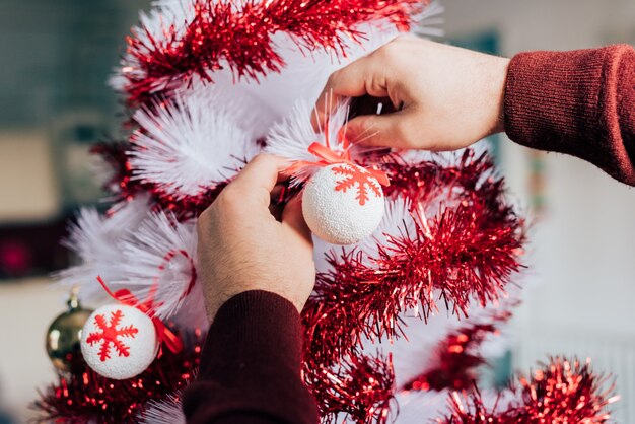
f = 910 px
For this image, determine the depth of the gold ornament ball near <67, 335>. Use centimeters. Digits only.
84.5

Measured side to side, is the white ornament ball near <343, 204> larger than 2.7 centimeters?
yes

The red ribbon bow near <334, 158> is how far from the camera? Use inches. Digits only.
28.1

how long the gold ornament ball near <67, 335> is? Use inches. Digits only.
2.9

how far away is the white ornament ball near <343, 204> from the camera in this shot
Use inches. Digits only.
26.0

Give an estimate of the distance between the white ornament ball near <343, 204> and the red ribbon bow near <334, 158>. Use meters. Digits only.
0.064

